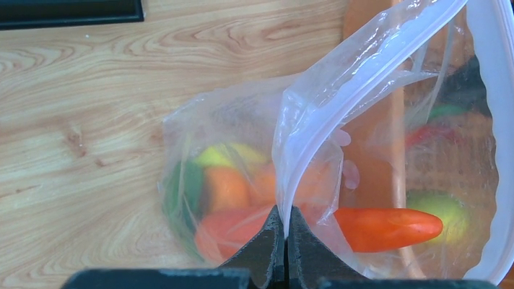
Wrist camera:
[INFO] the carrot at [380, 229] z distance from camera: 16.0 centimetres.
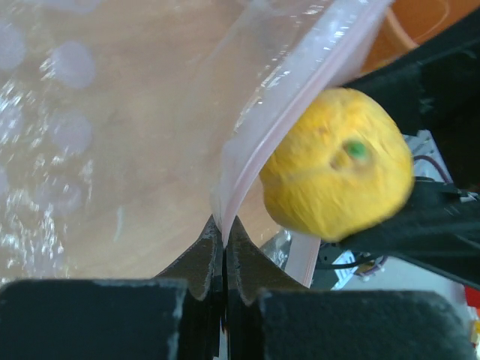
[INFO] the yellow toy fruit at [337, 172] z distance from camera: 10.9 centimetres.
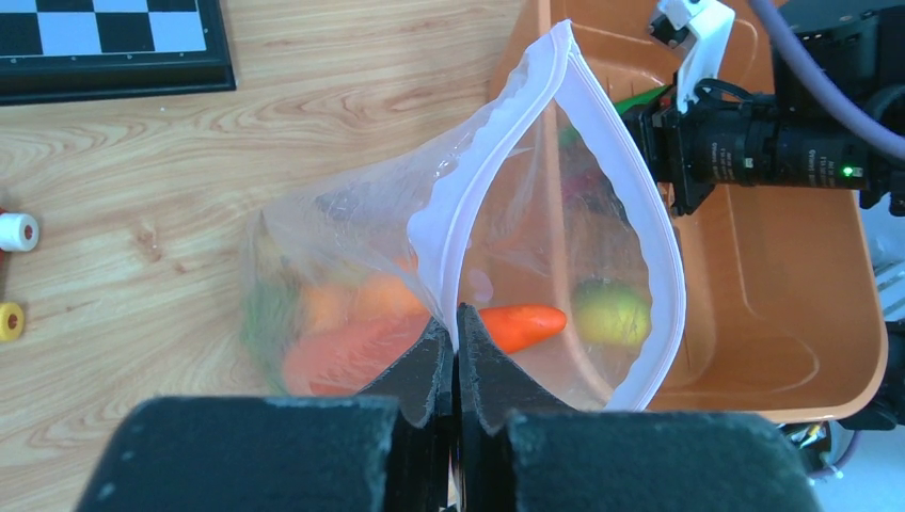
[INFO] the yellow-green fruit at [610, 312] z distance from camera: 18.8 centimetres.
